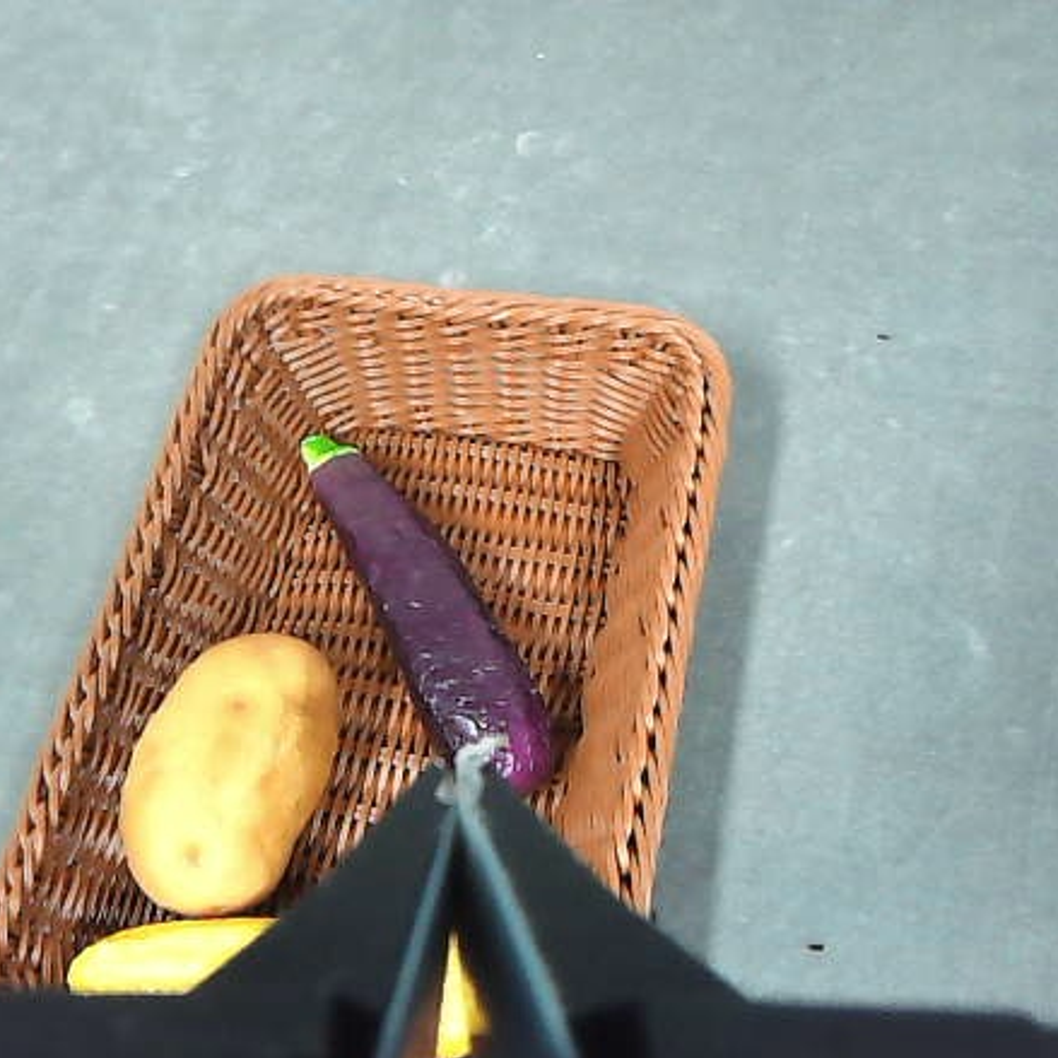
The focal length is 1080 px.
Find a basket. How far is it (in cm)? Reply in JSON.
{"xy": [553, 432], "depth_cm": 42.6}
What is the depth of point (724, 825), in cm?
37.3
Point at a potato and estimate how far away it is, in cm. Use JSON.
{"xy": [237, 748], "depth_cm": 33.2}
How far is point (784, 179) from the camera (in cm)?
48.4
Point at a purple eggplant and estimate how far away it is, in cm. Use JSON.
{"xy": [471, 685], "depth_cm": 35.2}
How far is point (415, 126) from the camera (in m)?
0.52
